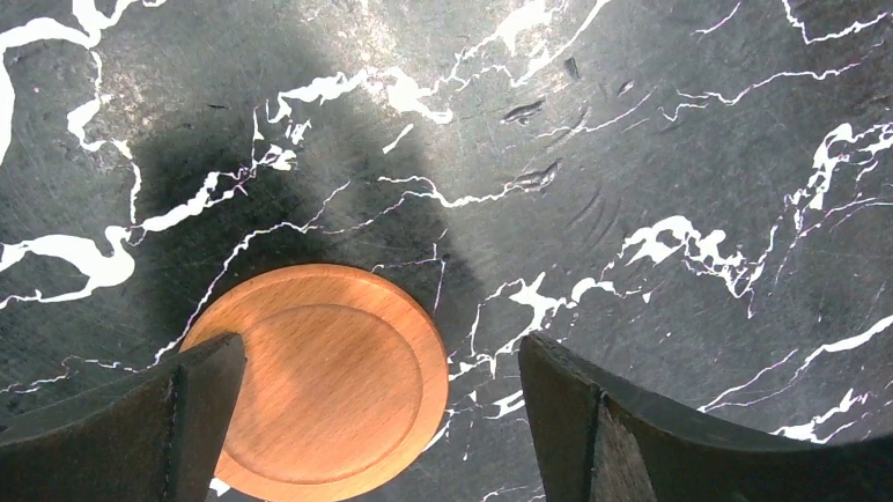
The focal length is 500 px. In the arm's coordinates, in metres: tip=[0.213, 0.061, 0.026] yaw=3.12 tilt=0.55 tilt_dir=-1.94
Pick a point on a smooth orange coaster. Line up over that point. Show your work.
Smooth orange coaster: pixel (342, 393)
Where the gripper would land: (376, 339)
Error right in the picture ≈ -0.011 m
Error up in the picture ≈ -0.017 m
Picture right, in the arm's axes = (cos(yaw), sin(yaw)) = (cos(3.12), sin(3.12)) = (-1.000, 0.022)
Picture up, in the arm's axes = (-sin(yaw), cos(yaw)) = (-0.022, -1.000)
Move = error right × picture right + error up × picture up = -0.011 × (-1.000, 0.022) + (-0.017) × (-0.022, -1.000) = (0.011, 0.017) m
Goal = tip + move = (0.213, 0.061) + (0.011, 0.017) = (0.224, 0.078) m
Distance to move = √(0.011² + 0.017²) = 0.02025 m
Already lined up (within 0.02 m)? 0.02025 ≥ 0.02, so no
